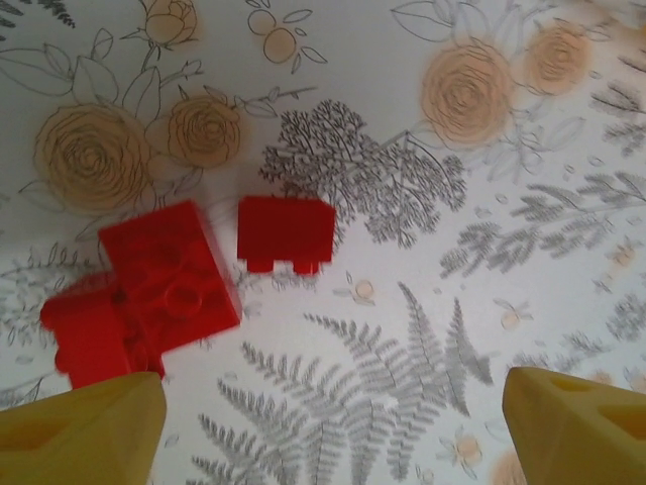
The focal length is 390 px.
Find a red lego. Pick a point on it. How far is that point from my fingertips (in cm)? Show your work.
Where the fingertips would meet: pixel (334, 387), depth ≈ 9.4 cm
Red lego: pixel (279, 229), depth ≈ 12.8 cm
Ahead = object depth − fingertip depth = 12.8 − 9.4 = 3.4 cm
Right of the fingertips ≈ -1.7 cm
Down from the fingertips ≈ -3.9 cm
Straight-line distance = √(ahead² + right² + down²) = √(3.4² + (-1.7)² + (-3.9)²) = 5.4 cm
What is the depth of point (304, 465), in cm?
18.2
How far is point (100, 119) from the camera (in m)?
0.142
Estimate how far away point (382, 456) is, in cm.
18.8
